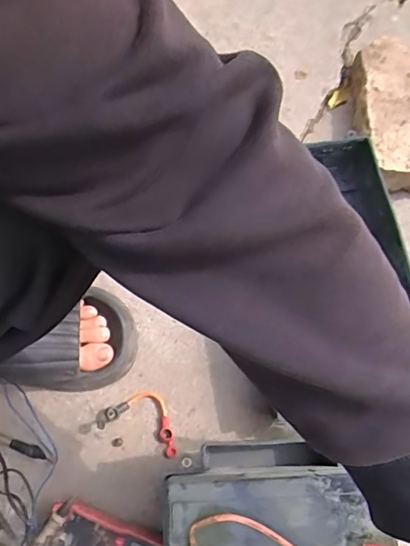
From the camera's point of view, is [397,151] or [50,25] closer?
[50,25]

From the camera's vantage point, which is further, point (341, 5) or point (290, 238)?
point (341, 5)

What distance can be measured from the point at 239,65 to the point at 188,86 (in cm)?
3.3

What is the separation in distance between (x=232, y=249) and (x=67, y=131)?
7.1 centimetres

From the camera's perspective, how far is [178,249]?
0.592 ft

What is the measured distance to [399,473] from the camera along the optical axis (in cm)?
21.9

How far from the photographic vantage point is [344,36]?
74.0 cm

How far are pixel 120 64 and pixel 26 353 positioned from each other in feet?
1.38

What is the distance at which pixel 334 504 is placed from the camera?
356mm

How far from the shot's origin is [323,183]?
0.20m

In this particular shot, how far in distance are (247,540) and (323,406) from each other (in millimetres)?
201

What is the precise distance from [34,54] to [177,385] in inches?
18.08

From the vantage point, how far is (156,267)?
0.19 meters

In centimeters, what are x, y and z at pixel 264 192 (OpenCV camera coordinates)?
(2.2, -3.0, 17.9)

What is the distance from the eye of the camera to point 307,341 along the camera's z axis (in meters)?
0.20

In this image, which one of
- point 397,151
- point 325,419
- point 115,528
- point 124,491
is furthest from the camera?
point 397,151

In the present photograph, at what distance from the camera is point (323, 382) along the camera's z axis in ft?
0.64

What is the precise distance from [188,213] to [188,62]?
5.6cm

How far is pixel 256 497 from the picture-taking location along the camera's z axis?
1.171 ft

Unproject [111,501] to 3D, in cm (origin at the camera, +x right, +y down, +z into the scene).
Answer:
(-10.4, 25.5, 51.5)

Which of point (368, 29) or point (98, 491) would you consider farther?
point (368, 29)

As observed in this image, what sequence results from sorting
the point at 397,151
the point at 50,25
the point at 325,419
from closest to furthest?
the point at 50,25
the point at 325,419
the point at 397,151

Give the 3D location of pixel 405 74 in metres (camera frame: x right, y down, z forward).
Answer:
(0.280, -0.276, 0.683)
